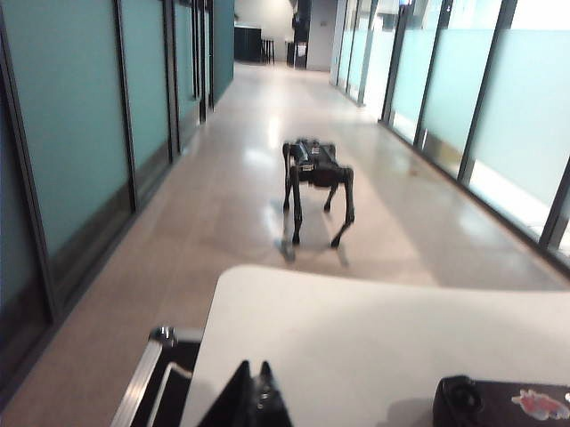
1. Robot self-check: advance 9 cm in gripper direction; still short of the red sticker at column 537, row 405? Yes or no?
yes
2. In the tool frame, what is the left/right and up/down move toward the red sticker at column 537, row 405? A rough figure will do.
Just 24 cm right and 27 cm down.
